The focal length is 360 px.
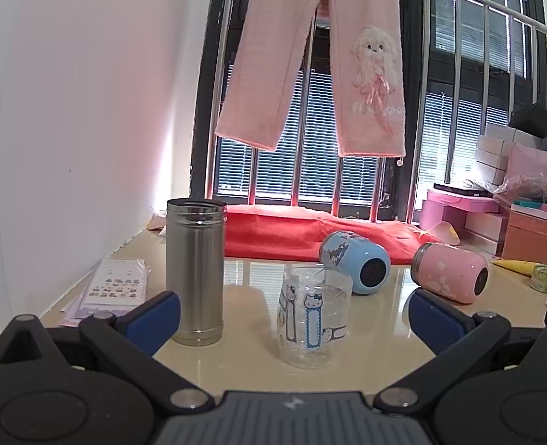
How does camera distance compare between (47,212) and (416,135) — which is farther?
(416,135)

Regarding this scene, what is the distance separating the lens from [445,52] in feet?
3.652

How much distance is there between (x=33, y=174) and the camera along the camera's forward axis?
34.0cm

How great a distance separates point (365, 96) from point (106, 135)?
709 mm

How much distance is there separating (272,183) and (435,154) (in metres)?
0.612

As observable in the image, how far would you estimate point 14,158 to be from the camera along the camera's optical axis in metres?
0.296

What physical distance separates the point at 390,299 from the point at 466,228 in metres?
0.633

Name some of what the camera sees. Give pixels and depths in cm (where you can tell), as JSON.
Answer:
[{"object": "steel flask", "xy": [195, 270], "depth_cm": 35.0}, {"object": "red cloth", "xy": [312, 233]}, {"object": "clear Hello Kitty cup", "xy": [314, 313]}, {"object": "blue cup", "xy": [355, 263], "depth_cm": 51.6}, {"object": "pink cup", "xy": [450, 276], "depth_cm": 49.9}, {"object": "beige tabletop", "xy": [374, 346], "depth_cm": 38.4}]

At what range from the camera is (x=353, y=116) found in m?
0.976

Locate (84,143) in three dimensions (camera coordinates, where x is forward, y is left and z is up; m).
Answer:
(0.468, 0.280, 0.113)

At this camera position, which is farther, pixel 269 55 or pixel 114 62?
pixel 269 55

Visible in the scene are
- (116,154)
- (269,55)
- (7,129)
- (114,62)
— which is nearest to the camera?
(7,129)

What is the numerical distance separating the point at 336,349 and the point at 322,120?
2.884ft

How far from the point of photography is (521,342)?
77 millimetres

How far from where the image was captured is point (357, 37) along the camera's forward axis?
93.3 cm

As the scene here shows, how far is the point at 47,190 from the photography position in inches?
14.77

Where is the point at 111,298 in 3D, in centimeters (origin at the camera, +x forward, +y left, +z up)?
(43.5, 21.5, -10.1)

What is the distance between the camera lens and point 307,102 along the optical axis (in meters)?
1.049
